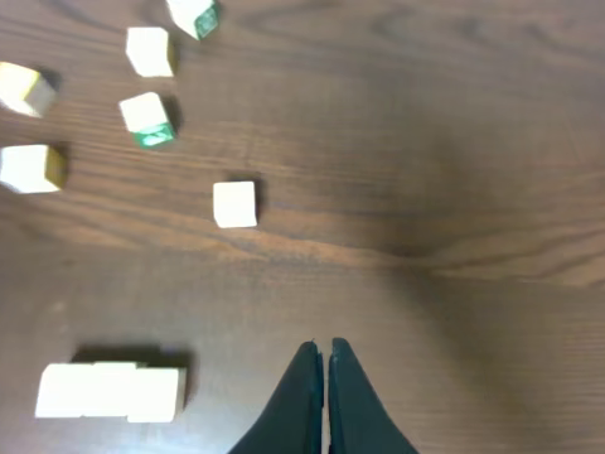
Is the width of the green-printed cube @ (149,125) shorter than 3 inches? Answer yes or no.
Yes
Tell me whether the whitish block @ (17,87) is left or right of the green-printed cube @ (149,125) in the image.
Left
